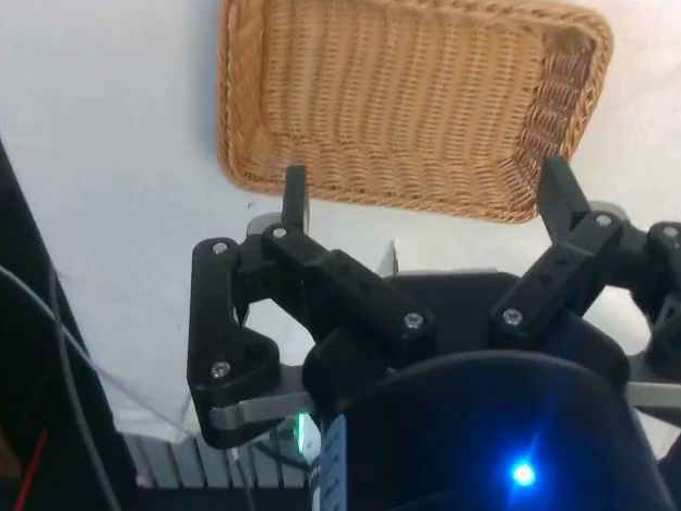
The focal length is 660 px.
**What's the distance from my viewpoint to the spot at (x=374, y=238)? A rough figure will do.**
0.71 meters

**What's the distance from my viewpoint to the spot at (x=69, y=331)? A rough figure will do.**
0.83 meters

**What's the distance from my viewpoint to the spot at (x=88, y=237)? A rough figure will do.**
0.71 meters

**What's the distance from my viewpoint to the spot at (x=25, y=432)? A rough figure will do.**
1.11 meters

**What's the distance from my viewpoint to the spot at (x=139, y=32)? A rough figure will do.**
0.56 meters

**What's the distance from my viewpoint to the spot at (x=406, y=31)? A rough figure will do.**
0.55 meters

